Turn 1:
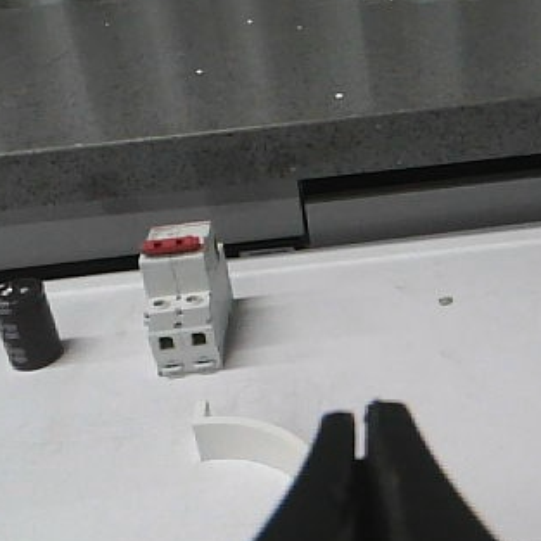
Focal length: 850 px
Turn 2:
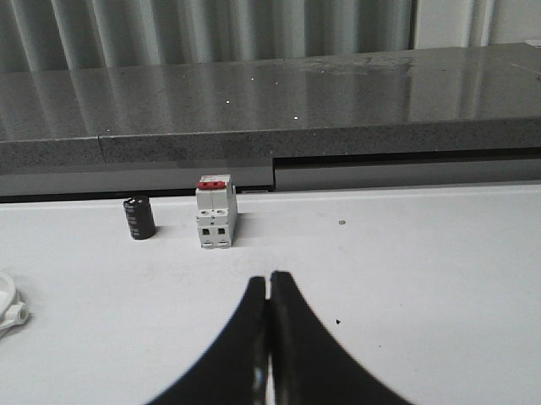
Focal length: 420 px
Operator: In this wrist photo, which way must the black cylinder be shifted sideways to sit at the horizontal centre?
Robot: Right
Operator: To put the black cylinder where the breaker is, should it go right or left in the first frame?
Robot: Right
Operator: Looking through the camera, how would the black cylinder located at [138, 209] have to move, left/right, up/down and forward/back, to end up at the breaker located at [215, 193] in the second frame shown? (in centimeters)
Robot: 9.3 cm to the right, 1.8 cm up, 2.6 cm back
